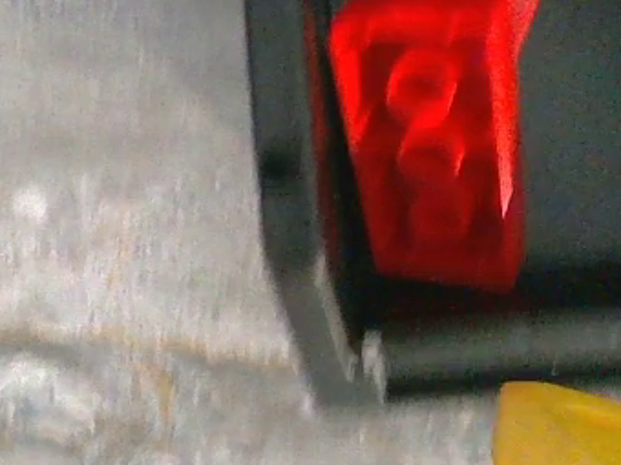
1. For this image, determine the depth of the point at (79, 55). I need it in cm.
~19.5 cm
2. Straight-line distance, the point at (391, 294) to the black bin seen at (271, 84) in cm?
~7.8 cm
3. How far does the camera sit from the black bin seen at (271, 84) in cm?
~11.4 cm
